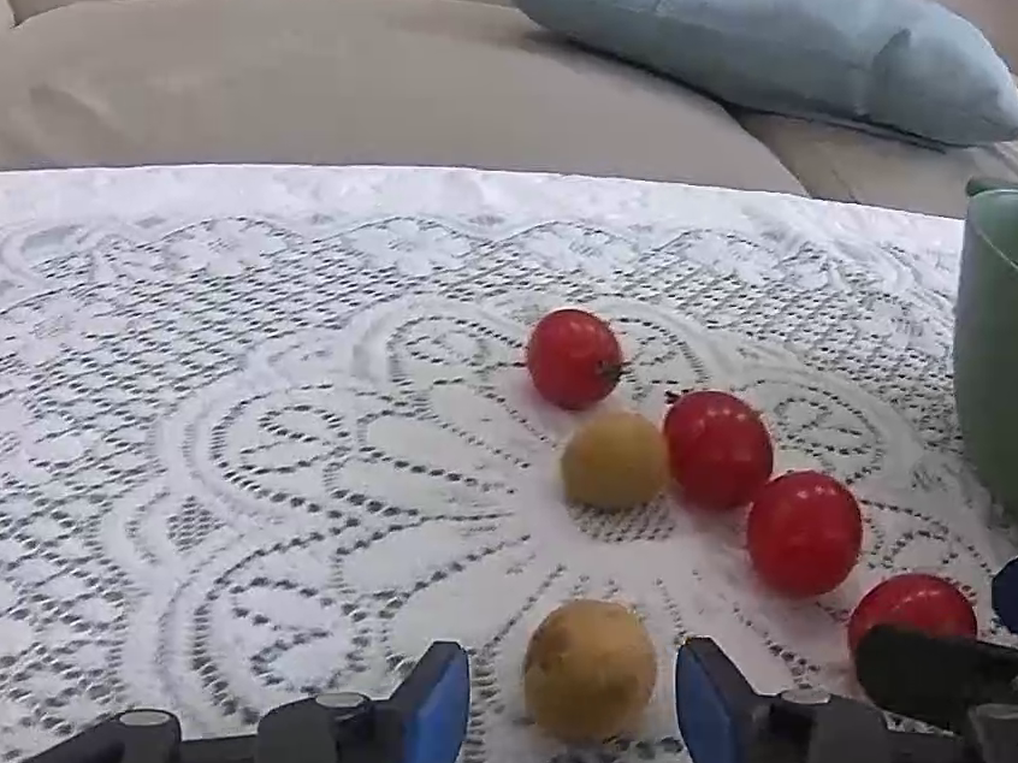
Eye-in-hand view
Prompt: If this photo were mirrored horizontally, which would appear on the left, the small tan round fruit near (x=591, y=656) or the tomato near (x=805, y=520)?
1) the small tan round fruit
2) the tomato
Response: 2) the tomato

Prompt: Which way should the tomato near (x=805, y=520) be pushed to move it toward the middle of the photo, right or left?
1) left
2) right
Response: 1) left

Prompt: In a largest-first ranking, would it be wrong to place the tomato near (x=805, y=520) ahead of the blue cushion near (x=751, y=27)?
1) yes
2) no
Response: 1) yes

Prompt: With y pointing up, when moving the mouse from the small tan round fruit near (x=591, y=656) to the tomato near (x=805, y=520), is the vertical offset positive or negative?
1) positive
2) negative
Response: 1) positive

